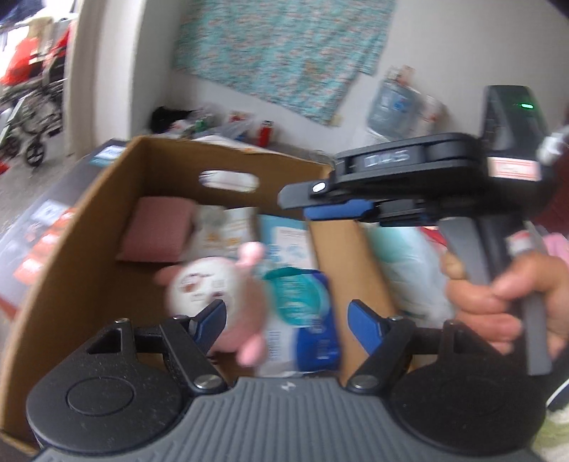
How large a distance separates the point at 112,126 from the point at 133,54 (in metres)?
0.477

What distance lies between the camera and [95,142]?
52.26 inches

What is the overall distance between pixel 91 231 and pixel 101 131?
1.630 m

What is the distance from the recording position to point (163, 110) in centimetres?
159.3

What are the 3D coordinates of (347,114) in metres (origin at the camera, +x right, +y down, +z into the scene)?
(0.428, -0.915, 1.738)

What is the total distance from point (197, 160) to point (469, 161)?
34.3 centimetres

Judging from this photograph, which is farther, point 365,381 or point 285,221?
point 285,221

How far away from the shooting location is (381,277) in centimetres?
23.2

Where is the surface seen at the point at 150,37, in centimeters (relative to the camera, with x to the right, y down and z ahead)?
(-81.6, -121.4, 107.8)

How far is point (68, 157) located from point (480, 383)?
193.4 cm

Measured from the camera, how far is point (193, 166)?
1.178 ft

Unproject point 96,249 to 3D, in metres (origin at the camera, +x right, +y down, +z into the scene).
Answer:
(-0.199, 0.008, 0.226)

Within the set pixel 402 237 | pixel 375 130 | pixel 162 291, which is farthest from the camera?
pixel 375 130

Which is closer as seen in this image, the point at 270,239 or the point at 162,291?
the point at 162,291

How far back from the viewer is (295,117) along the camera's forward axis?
179.6 cm

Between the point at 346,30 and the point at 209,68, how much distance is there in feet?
3.215

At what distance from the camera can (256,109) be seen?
1.771m

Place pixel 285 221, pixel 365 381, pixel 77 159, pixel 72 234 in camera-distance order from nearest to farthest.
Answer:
pixel 365 381 → pixel 72 234 → pixel 285 221 → pixel 77 159

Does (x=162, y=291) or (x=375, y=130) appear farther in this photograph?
(x=375, y=130)

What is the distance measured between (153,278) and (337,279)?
21.6cm

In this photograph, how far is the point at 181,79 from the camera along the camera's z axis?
5.282ft

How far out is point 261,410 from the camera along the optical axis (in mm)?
51

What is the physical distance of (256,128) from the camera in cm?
186.8
